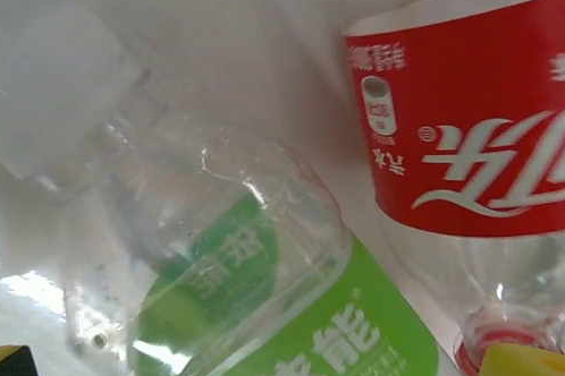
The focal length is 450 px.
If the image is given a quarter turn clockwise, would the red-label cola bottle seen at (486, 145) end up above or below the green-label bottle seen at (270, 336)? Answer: below
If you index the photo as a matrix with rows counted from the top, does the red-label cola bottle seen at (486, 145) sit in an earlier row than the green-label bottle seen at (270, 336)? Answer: yes
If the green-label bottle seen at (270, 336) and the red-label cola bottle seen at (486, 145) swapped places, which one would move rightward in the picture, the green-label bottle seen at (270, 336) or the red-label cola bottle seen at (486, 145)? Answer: the green-label bottle
